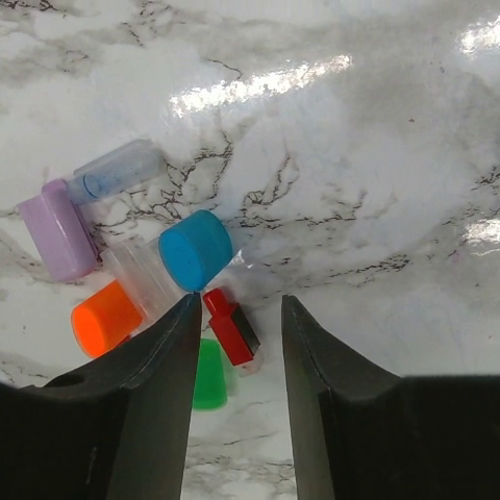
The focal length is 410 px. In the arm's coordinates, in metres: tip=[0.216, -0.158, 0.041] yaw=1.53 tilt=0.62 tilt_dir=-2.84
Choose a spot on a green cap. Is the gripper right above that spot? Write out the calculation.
Green cap: at (210, 384)
Going straight down, the gripper lands at: (260, 278)
Error right in the picture ~ -0.022 m
Error up in the picture ~ -0.051 m
Picture right, in the arm's axes = (cos(yaw), sin(yaw)) = (cos(1.53), sin(1.53)) = (0.041, 0.999)
Picture up, in the arm's axes = (-sin(yaw), cos(yaw)) = (-0.999, 0.041)
Move = error right * picture right + error up * picture up = -0.022 * (0.041, 0.999) + (-0.051) * (-0.999, 0.041) = (0.050, -0.024) m
Target = tip + move = (0.216, -0.158) + (0.050, -0.024) = (0.266, -0.182) m
Distance to move = sqrt(0.050**2 + (-0.024)**2) = 0.055 m
Lined up (within 0.02 m)? 0.055 >= 0.02, so no
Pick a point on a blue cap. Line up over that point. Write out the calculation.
Blue cap: at (195, 247)
Going straight down, the gripper lands at: (260, 278)
Error right in the picture ~ -0.018 m
Error up in the picture ~ 0.021 m
Picture right, in the arm's axes = (cos(yaw), sin(yaw)) = (cos(1.53), sin(1.53)) = (0.041, 0.999)
Picture up, in the arm's axes = (-sin(yaw), cos(yaw)) = (-0.999, 0.041)
Move = error right * picture right + error up * picture up = -0.018 * (0.041, 0.999) + 0.021 * (-0.999, 0.041) = (-0.022, -0.017) m
Target = tip + move = (0.216, -0.158) + (-0.022, -0.017) = (0.194, -0.175) m
Distance to move = sqrt((-0.022)**2 + (-0.017)**2) = 0.028 m
Lined up to begin with (within 0.02 m)? 0.028 >= 0.02, so no
